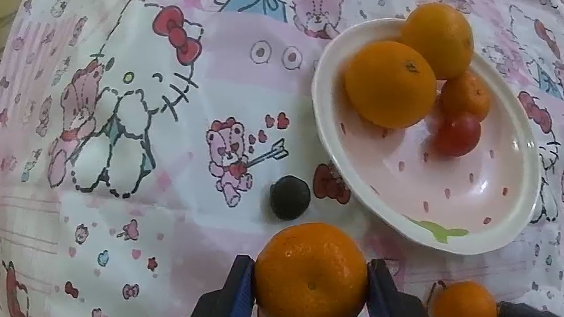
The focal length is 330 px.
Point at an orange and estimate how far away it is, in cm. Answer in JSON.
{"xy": [311, 280], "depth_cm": 10.4}
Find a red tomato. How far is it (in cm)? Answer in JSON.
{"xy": [458, 134], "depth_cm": 22.0}
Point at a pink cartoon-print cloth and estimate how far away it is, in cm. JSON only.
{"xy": [184, 2], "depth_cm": 19.7}
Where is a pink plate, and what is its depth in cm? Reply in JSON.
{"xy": [473, 203], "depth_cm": 22.7}
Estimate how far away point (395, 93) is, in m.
0.19
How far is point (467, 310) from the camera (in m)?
0.17
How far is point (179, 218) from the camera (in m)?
0.17
